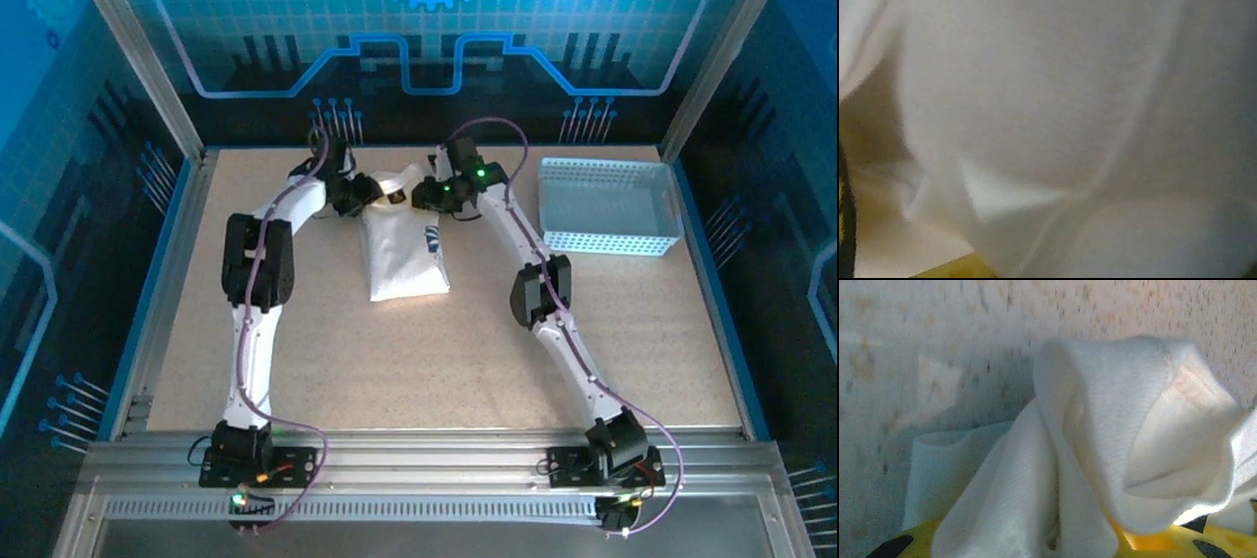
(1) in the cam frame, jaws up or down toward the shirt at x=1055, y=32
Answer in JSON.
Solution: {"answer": "up"}
